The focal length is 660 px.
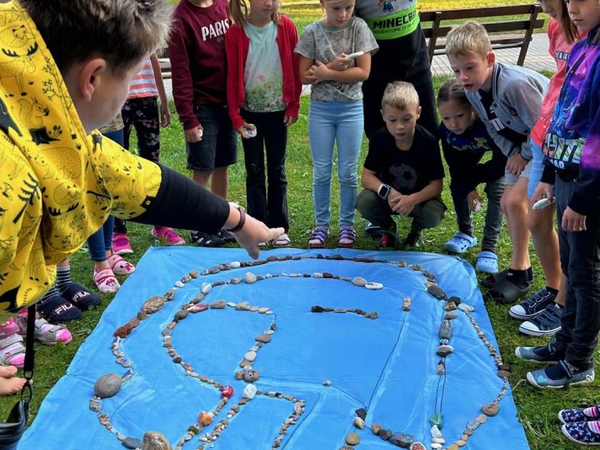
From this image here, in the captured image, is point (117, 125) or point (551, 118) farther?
point (117, 125)

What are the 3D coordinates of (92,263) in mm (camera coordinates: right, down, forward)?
(-1392, 256, 4378)

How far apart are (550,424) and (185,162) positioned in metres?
4.37

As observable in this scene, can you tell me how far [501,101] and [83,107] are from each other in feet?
9.80

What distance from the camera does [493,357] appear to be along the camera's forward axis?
128 inches

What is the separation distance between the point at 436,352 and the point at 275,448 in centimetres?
104

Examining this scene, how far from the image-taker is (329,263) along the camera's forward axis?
424cm

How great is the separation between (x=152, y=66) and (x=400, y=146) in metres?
1.77

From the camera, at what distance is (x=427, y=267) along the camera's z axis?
164 inches

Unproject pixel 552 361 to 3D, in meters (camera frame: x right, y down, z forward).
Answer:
(1.22, 0.66, 3.25)

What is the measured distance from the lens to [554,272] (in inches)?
144

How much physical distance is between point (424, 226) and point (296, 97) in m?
1.23

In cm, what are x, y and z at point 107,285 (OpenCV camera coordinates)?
(-117, 37, 396)

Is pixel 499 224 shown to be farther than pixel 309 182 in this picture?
No

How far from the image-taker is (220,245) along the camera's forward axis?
4.60 metres

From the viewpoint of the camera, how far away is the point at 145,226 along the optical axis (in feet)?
16.4

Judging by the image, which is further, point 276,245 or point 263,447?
point 276,245

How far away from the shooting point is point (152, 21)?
1280 mm

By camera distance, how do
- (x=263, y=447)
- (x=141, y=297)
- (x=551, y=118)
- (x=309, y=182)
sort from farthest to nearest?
(x=309, y=182) → (x=141, y=297) → (x=551, y=118) → (x=263, y=447)

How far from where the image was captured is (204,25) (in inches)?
170

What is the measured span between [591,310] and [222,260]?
7.32 ft

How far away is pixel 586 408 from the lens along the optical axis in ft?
9.61

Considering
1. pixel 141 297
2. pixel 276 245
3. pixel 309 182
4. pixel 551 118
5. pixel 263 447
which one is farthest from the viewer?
pixel 309 182
